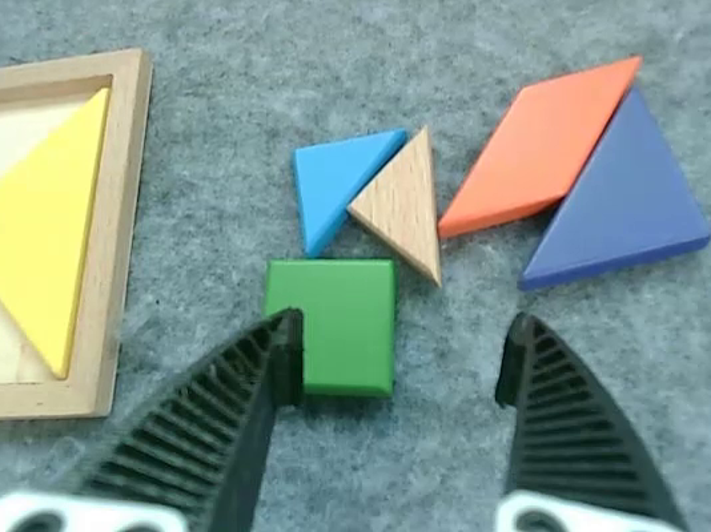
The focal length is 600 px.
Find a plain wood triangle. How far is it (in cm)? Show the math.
Position in the image: (394, 206)
Opposite edges: (351, 213), (434, 206)
Apparent span = sqrt((434 - 351)^2 + (213 - 206)^2) = 83 px
Physical span: about 2.3 cm
Distance = focal length * physical span / apparent span = 600 * 2.3 / 83 = 16.6 cm
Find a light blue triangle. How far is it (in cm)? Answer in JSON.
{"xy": [334, 169], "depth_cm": 17.2}
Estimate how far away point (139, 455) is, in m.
0.084
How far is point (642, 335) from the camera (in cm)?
14.6
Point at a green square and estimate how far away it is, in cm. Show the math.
Position in the image: (344, 298)
Opposite edges: (330, 260), (330, 394)
Apparent span = 394 - 260 = 134 px
Physical span: about 3.4 cm
Distance = focal length * physical span / apparent span = 600 * 3.4 / 134 = 15.2 cm
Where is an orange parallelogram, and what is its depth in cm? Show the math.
Position in the image: (530, 162)
Opposite edges: (499, 122), (579, 170)
Apparent span = sqrt((579 - 499)^2 + (170 - 122)^2) = 93 px
Physical span: about 2.5 cm
Distance = focal length * physical span / apparent span = 600 * 2.5 / 93 = 16.1 cm
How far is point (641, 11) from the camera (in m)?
0.181
